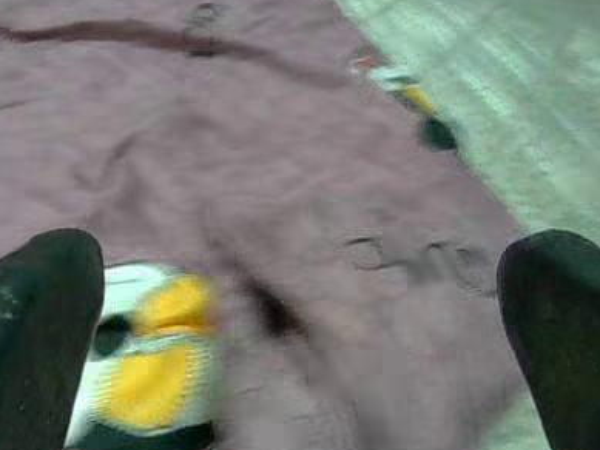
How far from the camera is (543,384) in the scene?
9.1 cm

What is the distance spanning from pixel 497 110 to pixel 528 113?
3.7cm

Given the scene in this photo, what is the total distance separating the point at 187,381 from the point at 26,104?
0.693 feet

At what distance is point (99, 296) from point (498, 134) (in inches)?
19.51

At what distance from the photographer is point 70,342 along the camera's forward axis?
0.09 meters

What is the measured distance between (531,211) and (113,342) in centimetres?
33.3

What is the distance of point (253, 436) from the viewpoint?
0.16m

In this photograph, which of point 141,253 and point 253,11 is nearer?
point 141,253

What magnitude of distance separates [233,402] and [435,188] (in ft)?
0.81

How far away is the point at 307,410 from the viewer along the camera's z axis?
17.4 cm

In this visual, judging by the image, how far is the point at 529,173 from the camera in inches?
20.08

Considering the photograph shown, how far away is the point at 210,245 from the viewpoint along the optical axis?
295 millimetres

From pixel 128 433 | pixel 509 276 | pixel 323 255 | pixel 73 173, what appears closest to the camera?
pixel 509 276

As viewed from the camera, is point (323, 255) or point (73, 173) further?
point (73, 173)

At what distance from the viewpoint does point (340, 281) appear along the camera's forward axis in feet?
0.77

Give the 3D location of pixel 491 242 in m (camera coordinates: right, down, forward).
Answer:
(0.093, 0.009, 0.311)

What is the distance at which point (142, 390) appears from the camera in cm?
22.3

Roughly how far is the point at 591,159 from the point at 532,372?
1.716ft

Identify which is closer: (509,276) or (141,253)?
(509,276)

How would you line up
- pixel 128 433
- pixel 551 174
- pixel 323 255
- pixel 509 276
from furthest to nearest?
pixel 551 174, pixel 323 255, pixel 128 433, pixel 509 276

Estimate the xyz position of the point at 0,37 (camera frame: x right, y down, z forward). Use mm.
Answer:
(-202, -126, 411)

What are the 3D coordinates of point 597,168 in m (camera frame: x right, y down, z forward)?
(0.254, -0.048, 0.552)

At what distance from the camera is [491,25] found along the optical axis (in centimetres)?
77.7
